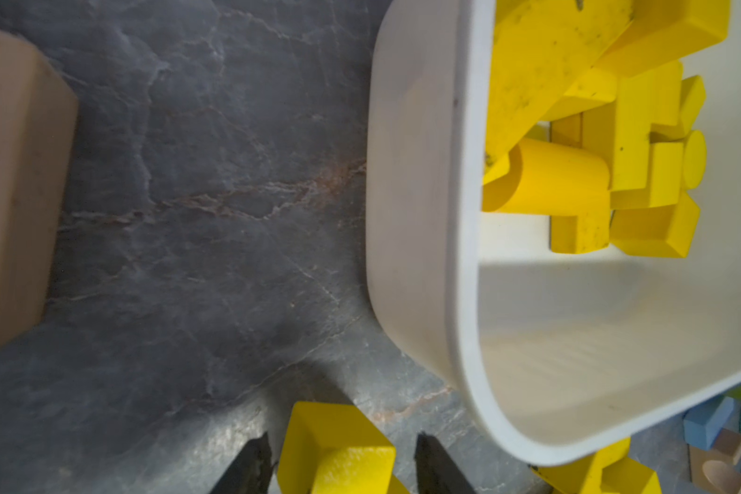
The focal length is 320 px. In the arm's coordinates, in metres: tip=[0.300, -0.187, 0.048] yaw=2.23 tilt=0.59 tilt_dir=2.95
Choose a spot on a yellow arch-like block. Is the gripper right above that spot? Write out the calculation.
Yellow arch-like block: at (340, 482)
Going straight down, the gripper lands at: (326, 443)
Offset right in the picture ≈ 0.003 m
Offset up in the picture ≈ -0.012 m
Picture right, in the arm's axes = (cos(yaw), sin(yaw)) = (cos(2.23), sin(2.23)) = (-0.612, 0.790)
Picture up, in the arm's axes = (-sin(yaw), cos(yaw)) = (-0.790, -0.612)
Move = offset right × picture right + offset up × picture up = 0.003 × (-0.612, 0.790) + (-0.012) × (-0.790, -0.612) = (0.008, 0.010) m
Target = tip + move = (0.300, -0.187) + (0.008, 0.010) = (0.308, -0.177) m
Distance to move = √(0.008² + 0.010²) = 0.013 m
Lined up (within 0.02 m)? 0.013 < 0.02, so yes
